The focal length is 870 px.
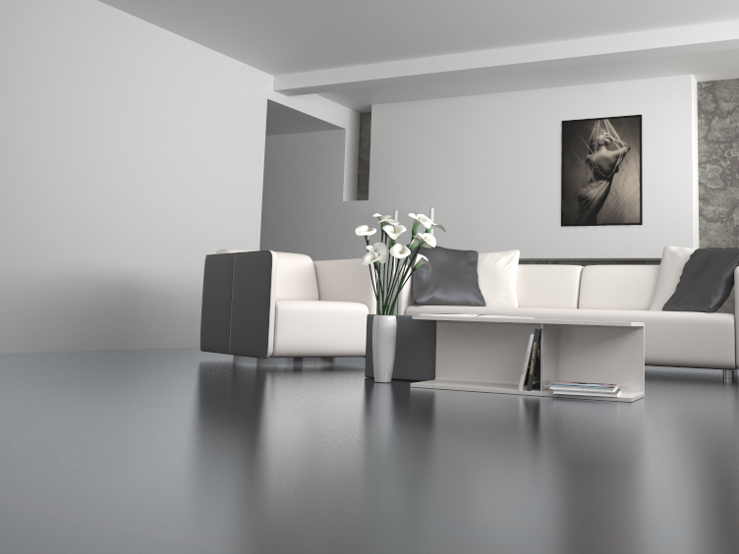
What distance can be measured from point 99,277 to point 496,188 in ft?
12.6

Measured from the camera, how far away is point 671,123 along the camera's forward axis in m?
7.49

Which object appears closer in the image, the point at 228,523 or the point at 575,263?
the point at 228,523

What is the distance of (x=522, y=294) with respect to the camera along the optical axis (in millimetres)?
6161

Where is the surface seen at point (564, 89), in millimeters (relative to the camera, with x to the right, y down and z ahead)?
(1843, -1766, 7993)

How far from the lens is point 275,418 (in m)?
2.65

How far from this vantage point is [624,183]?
7.67 meters

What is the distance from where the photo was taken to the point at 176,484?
1.64 m

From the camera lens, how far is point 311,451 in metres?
2.06

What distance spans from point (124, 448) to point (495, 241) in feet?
21.4

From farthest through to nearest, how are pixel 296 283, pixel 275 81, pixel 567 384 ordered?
1. pixel 275 81
2. pixel 296 283
3. pixel 567 384

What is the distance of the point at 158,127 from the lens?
22.2 ft

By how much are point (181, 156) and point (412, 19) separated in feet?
7.13

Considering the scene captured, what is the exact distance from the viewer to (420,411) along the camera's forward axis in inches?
116

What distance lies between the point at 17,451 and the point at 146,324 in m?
4.83

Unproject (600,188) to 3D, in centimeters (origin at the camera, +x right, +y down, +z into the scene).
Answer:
(211, -81, 778)

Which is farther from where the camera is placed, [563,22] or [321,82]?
[321,82]

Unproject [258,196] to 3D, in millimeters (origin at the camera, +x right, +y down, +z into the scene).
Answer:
(-1003, -732, 7887)

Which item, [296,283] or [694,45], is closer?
[296,283]

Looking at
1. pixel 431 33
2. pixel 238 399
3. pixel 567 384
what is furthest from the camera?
pixel 431 33

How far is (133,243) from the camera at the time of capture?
656 cm

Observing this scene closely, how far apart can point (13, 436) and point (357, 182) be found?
739 cm

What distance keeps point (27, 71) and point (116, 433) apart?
418 centimetres
